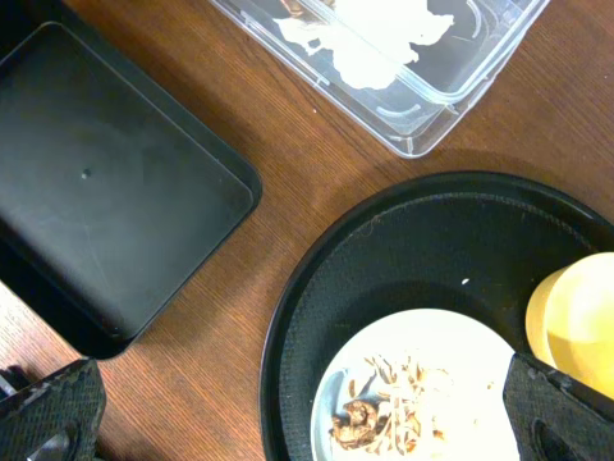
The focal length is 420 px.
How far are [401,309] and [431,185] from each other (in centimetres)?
11.0

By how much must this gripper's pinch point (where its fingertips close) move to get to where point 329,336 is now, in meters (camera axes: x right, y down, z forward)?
(0.019, 0.054, 0.252)

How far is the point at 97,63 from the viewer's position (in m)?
0.363

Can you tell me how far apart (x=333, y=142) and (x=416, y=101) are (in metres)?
0.083

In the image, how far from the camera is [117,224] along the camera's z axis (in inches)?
13.66

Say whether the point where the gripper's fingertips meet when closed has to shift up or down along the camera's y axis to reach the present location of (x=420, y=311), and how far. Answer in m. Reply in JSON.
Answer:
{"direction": "down", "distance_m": 0.032}

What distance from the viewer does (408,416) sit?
33.3 cm

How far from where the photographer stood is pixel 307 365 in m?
0.343

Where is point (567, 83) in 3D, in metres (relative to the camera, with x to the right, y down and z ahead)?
(0.252, -0.142, 0.397)

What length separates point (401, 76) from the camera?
0.284m

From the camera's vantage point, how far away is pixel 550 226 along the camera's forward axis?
1.219 feet

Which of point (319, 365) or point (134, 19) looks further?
point (134, 19)

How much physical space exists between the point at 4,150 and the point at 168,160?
13.8cm

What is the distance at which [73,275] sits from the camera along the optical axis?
340 mm

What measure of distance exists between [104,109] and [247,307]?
0.211 metres

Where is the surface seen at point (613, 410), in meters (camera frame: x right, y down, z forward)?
(0.050, 0.029, 0.066)

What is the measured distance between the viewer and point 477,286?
14.23 inches

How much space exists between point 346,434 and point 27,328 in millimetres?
269

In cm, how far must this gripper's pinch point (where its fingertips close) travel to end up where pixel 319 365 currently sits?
26.1

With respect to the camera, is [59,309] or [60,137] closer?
[59,309]

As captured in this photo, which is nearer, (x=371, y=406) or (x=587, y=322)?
(x=371, y=406)

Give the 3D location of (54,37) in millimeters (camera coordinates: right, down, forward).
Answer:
(-223, -170, 364)

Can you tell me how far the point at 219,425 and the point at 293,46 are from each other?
1.086 feet

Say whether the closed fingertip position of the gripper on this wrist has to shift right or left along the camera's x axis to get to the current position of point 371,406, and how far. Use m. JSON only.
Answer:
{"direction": "right", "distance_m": 0.052}

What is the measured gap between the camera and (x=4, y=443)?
0.065m
